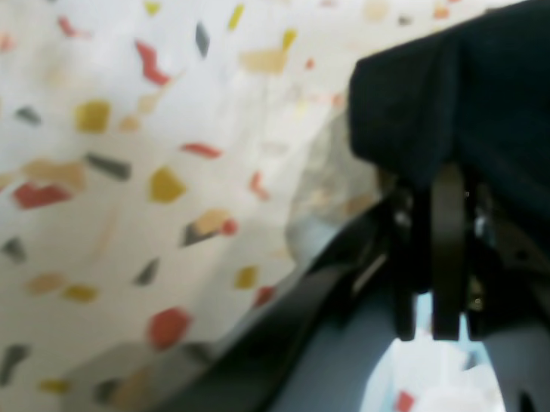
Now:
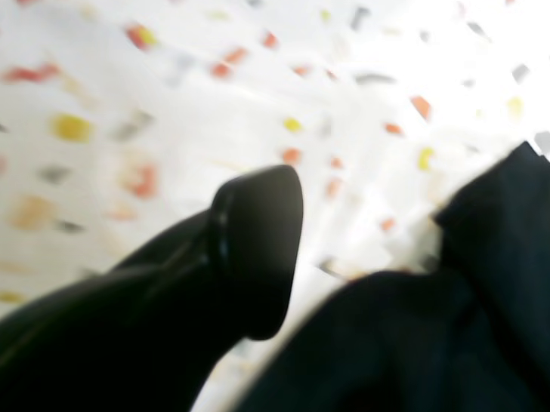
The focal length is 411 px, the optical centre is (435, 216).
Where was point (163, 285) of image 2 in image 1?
on the gripper
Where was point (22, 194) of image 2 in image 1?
out of view
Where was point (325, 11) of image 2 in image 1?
out of view
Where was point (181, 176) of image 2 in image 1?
out of view
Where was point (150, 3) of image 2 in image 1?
out of view
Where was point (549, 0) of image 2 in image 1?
out of view
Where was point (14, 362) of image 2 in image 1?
on the gripper
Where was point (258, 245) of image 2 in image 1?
on the gripper
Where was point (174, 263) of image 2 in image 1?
on the gripper
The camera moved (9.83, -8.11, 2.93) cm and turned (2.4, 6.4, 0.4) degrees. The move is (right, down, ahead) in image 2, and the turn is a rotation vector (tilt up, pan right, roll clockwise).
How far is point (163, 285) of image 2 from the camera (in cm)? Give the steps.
Match in image 1: it moves with the camera, so can't triangulate
Depth by eye ≈ 6.0 cm
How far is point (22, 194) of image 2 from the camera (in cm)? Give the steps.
Match in image 1: out of view, so can't triangulate
Depth by eye ≈ 14.6 cm
